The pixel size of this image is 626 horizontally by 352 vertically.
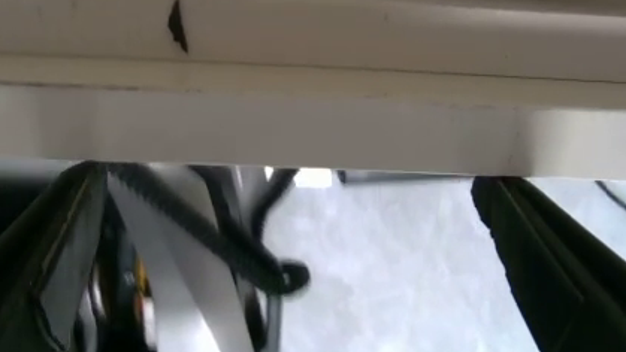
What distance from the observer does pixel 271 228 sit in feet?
2.578

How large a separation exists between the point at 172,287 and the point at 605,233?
715mm

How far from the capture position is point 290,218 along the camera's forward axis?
778 mm

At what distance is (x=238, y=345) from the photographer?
58.9cm

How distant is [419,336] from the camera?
3.117 ft

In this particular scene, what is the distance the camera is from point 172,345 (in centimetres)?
56.4

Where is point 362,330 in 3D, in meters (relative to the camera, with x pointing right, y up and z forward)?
(0.092, -0.296, 0.938)

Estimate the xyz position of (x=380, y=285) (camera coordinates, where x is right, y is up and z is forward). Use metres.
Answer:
(0.117, -0.196, 0.879)

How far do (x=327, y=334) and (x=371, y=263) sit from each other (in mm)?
193

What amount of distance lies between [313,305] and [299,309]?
0.087 ft

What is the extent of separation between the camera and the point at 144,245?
488mm

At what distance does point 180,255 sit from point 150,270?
36 mm

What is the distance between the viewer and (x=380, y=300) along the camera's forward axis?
898 mm

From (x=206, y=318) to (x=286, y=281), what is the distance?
10.1 centimetres

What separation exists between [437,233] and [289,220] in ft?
0.789

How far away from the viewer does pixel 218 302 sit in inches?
21.66

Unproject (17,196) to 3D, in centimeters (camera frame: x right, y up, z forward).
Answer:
(-29.6, -2.0, 45.7)

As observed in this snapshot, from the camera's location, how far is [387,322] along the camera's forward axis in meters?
0.928
